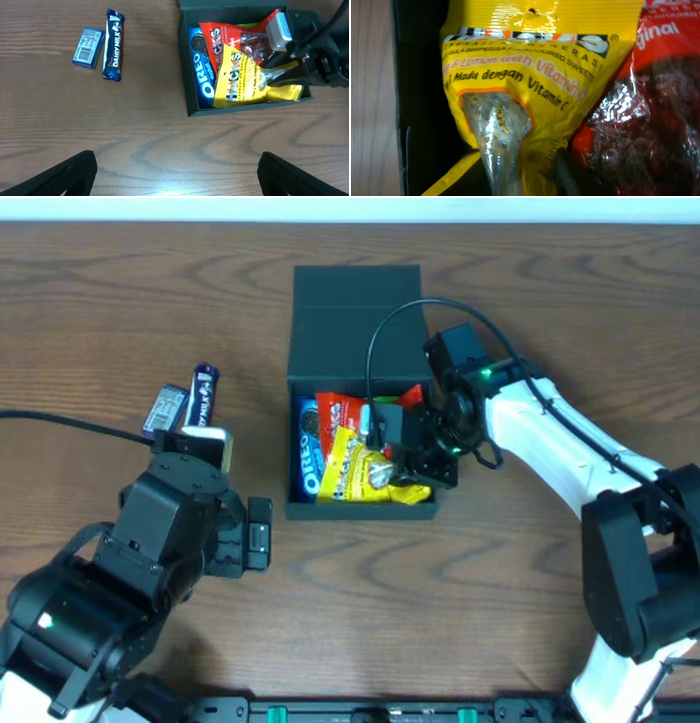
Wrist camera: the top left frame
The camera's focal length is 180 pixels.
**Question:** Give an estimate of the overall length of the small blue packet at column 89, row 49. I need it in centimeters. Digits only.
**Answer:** 8.1

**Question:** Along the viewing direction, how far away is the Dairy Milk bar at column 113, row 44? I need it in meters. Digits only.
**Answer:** 0.339

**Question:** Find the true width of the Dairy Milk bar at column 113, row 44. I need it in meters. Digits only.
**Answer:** 0.034

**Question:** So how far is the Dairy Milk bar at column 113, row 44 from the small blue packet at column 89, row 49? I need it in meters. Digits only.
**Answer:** 0.047

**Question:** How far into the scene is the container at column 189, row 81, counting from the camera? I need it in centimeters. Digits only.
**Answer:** 31.0

